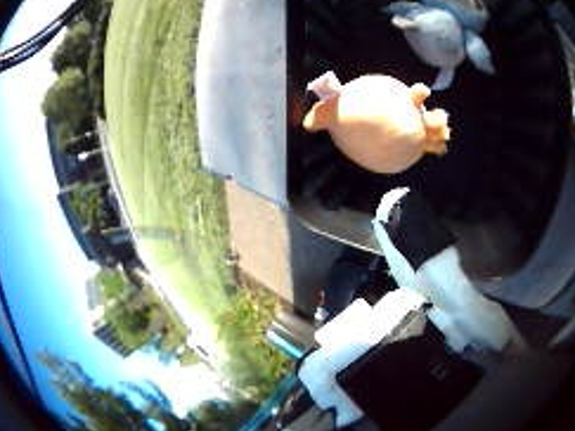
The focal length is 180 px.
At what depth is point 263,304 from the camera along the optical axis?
6.910ft

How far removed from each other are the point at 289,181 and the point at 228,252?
209.0 centimetres

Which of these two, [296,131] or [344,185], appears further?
[344,185]

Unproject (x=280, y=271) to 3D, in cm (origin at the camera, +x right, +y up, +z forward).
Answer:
(-6.7, -52.1, 167.7)

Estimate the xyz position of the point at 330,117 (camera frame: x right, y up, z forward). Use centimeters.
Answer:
(4.6, 10.4, 17.1)

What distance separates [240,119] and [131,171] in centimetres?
468.8

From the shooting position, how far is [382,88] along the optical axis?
131 mm

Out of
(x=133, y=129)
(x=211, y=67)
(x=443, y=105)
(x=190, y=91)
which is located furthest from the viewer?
(x=133, y=129)

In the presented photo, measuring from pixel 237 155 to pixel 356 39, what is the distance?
0.371m

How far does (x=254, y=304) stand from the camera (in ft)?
6.917

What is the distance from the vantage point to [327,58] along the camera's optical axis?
18.0 centimetres

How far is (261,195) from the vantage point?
472 millimetres

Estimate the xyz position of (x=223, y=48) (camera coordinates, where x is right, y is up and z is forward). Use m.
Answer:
(-0.159, 0.389, 0.302)

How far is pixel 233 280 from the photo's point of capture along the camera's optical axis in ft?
7.924

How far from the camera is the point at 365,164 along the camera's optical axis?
0.202m

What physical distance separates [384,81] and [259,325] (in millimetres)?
2292

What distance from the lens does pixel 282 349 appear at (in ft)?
1.433

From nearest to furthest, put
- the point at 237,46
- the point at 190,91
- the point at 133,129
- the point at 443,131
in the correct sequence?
the point at 443,131
the point at 237,46
the point at 190,91
the point at 133,129

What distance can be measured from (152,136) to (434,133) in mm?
3152

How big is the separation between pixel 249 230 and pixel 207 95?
1327 mm

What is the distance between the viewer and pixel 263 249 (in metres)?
1.653

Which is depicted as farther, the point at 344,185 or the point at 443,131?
the point at 344,185

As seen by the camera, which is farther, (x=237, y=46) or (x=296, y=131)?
(x=237, y=46)
